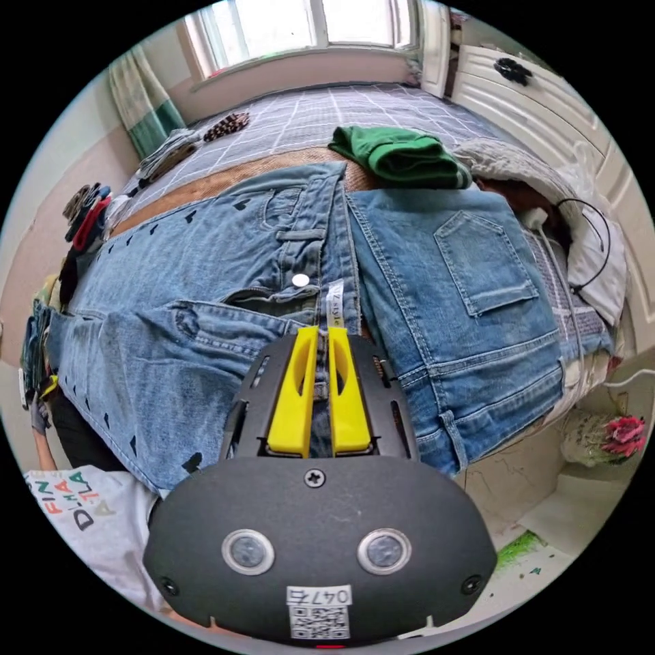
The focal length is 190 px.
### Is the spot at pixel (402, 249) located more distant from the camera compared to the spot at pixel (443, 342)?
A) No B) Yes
B

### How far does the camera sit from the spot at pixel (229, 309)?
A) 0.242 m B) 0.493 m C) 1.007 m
A

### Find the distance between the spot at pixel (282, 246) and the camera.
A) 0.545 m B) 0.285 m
B

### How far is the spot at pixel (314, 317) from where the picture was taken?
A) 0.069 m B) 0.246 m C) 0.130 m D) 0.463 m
B

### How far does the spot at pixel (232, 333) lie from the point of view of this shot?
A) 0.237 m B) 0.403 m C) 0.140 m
A

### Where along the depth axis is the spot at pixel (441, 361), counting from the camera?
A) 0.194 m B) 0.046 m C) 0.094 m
A

